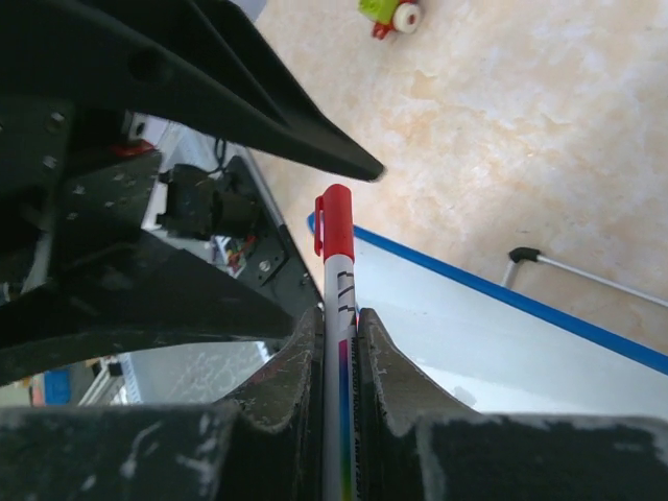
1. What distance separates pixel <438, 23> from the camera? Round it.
46 centimeters.
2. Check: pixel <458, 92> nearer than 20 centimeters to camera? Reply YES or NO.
NO.
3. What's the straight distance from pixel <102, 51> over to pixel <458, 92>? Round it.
40 centimeters.
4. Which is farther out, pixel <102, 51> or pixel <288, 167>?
Pixel <288, 167>.
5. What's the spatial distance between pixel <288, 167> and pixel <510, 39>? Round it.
31 centimeters.
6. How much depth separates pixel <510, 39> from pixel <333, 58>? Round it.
16 centimeters.
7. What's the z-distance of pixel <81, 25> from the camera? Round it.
9 centimeters.
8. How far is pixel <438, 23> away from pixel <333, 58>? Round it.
15 centimeters.
